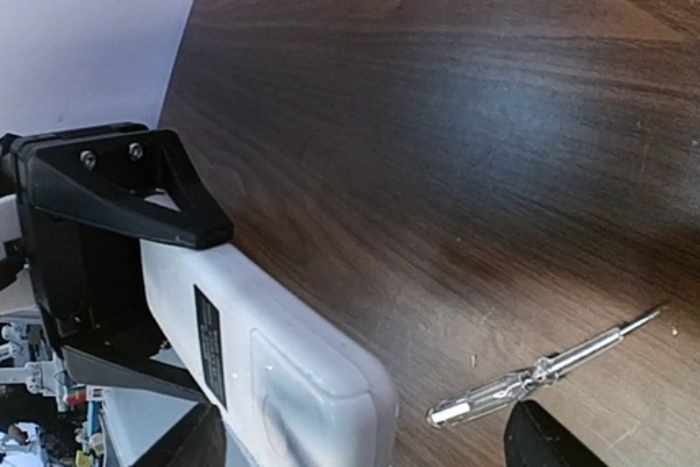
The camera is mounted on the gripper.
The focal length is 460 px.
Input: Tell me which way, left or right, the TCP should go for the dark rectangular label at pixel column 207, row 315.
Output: Left.
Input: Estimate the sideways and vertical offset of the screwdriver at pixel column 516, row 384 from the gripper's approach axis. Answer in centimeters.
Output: 7.1 cm to the right; 7.5 cm down.
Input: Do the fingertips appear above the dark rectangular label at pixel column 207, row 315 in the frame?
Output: No.
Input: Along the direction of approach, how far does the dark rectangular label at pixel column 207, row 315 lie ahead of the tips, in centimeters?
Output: 3.1 cm.
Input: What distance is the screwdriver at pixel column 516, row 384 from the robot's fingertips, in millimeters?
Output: 128 mm.
